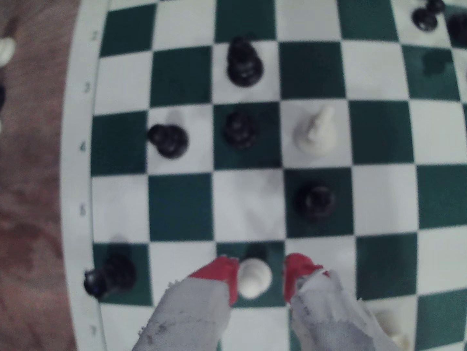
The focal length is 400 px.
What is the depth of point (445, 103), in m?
0.20
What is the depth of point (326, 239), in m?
0.20
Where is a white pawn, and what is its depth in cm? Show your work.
Position in the image: (254, 271)
Endpoints: (254, 258), (254, 298)
Size in pixels = 298 - 258 = 40 px
Real size ~ 2.0 cm
Depth = focal length * real size / size in pixels = 400 * 2.0 / 40 = 20.0 cm
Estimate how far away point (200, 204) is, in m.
0.21
